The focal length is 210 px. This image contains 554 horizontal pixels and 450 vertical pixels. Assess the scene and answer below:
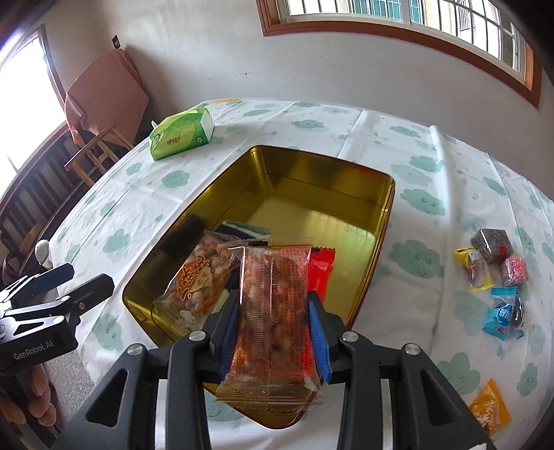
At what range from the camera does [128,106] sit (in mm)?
1392

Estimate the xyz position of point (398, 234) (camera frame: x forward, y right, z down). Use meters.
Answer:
(0.202, 0.135, -0.005)

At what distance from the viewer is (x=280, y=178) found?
27.1 centimetres

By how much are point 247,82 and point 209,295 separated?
55.88 inches

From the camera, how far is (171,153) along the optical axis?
37.9 centimetres

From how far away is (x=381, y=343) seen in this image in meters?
0.145

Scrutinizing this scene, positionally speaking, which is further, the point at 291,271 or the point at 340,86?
the point at 340,86

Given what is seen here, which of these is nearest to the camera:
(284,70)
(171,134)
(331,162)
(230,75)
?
(331,162)

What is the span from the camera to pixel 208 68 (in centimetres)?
110.5

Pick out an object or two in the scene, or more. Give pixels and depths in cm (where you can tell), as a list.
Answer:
- gold tin (312,215): 23.4 cm
- clear snack packet (274,312)

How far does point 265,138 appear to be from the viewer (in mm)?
355

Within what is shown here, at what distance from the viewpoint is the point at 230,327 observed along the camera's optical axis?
0.086 meters

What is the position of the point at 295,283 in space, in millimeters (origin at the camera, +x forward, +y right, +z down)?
(115, 12, 24)

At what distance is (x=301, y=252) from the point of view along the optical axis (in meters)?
0.129

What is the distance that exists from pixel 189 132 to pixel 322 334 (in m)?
0.413

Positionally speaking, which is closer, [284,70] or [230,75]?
[284,70]

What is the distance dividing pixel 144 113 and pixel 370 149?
2576 millimetres

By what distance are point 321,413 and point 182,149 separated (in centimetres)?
46.6
